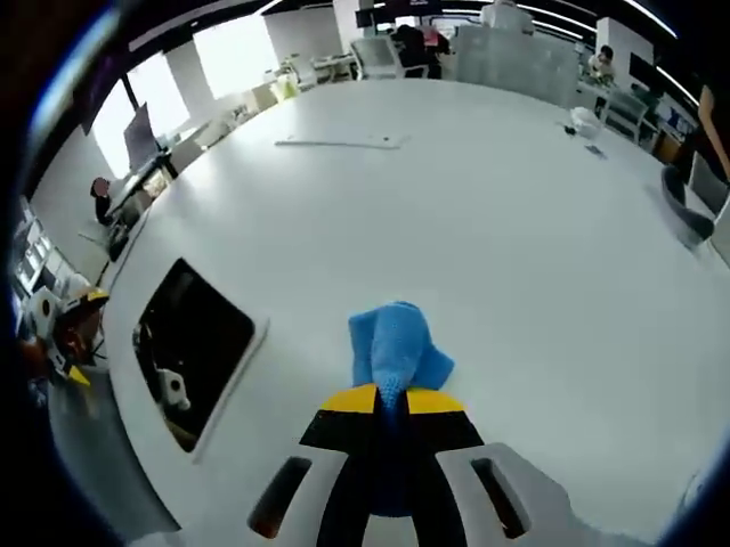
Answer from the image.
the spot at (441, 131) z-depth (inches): 13.8
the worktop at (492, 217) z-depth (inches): 8.9
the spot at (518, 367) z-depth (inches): 5.7
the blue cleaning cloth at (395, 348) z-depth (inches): 4.4
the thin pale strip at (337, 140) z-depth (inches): 14.8
